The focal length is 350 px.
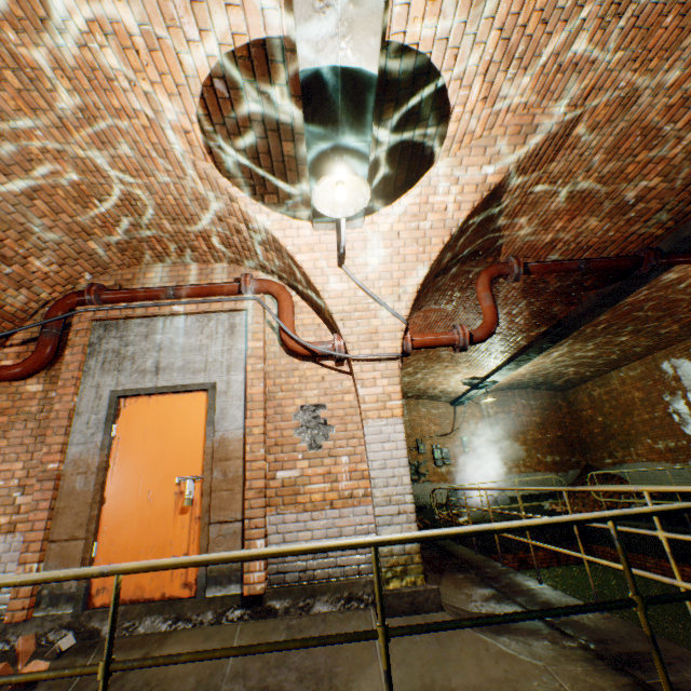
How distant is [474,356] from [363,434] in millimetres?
6603

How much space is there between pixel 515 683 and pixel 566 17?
500 centimetres

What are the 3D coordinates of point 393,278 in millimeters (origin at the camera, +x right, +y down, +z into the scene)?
(586, -822, 4211)

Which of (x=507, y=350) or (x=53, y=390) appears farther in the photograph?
(x=507, y=350)

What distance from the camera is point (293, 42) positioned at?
2395 mm

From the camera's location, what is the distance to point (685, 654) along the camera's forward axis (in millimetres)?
2916

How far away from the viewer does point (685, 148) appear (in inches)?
149

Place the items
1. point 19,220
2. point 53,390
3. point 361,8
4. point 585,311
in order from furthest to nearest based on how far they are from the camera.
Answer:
point 585,311, point 53,390, point 19,220, point 361,8

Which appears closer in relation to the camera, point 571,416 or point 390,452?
point 390,452

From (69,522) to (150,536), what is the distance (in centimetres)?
87

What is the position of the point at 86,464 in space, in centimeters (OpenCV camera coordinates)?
(-289, 133, 387)

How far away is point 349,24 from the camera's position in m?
2.21

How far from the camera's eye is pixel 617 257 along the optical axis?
198 inches

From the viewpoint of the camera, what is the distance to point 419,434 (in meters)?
14.0

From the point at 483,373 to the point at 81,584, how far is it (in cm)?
1023

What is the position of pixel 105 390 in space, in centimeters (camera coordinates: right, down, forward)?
(-291, 54, 419)

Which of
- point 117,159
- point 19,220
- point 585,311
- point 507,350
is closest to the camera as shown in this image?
point 117,159

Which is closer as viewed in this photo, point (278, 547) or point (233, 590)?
point (278, 547)

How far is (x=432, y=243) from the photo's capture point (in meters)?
4.12

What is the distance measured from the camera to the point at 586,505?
11758 millimetres

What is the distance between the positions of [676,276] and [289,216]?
750 cm

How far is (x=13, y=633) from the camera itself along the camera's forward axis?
327 cm

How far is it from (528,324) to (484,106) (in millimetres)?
5592
